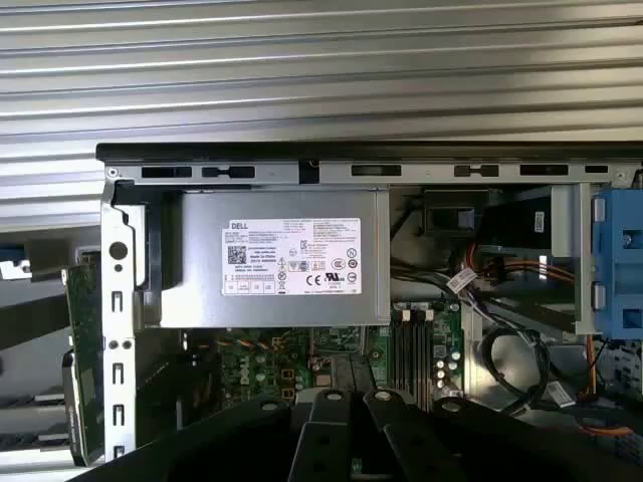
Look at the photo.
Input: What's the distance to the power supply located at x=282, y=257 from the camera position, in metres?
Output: approximately 0.223 metres
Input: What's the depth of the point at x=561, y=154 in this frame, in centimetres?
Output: approximately 21.3 centimetres
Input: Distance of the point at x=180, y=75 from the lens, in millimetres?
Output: approximately 373 millimetres
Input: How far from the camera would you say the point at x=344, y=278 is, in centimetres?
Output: approximately 22.4 centimetres
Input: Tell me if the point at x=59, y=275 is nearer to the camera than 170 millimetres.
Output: no
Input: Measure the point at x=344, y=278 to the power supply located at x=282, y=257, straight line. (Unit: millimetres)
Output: approximately 36 millimetres
